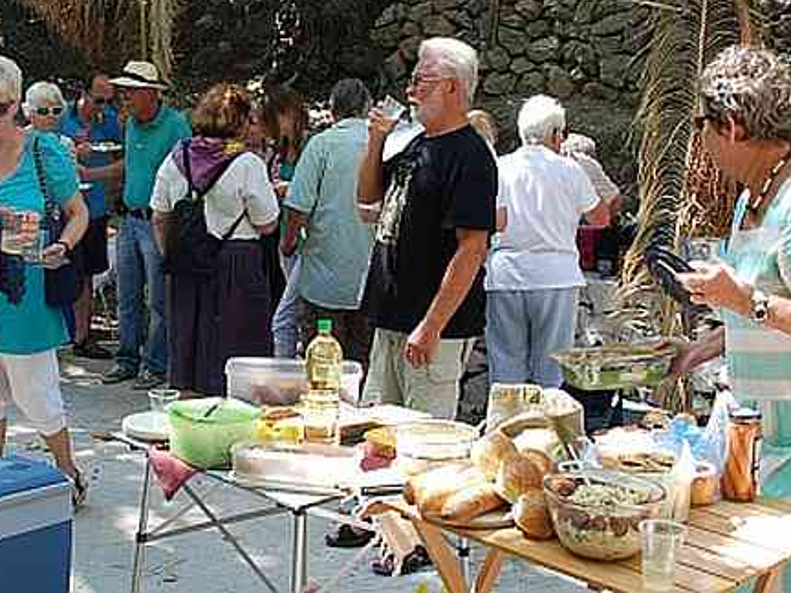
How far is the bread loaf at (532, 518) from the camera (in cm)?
233.8
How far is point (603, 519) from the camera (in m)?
2.215
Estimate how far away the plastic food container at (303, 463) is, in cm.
272.5
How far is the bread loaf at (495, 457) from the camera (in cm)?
249.8
